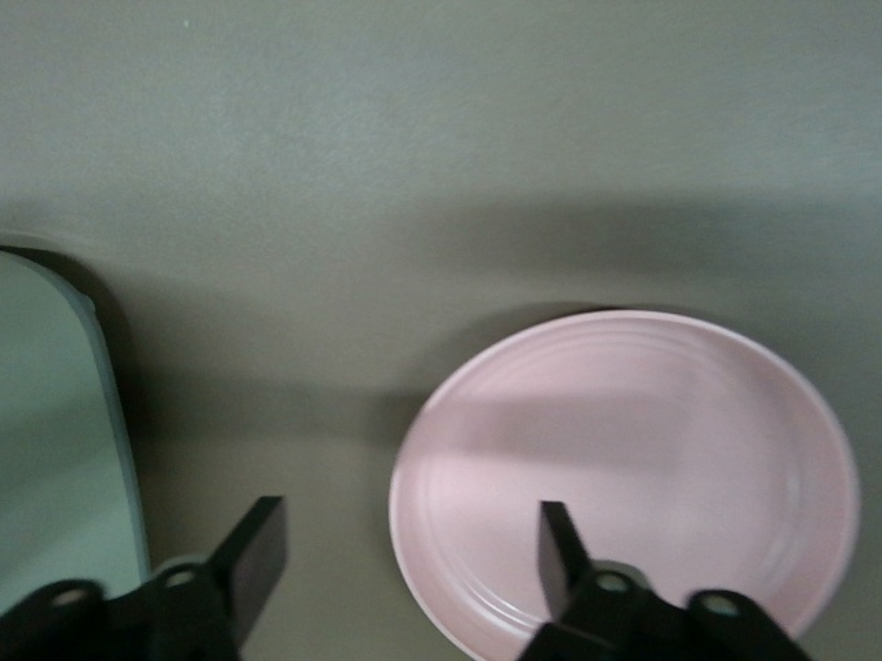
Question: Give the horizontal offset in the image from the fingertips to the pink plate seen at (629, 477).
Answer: Approximately 9.7 centimetres to the right.

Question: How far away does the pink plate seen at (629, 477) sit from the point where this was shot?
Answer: Somewhere near 25.3 centimetres.

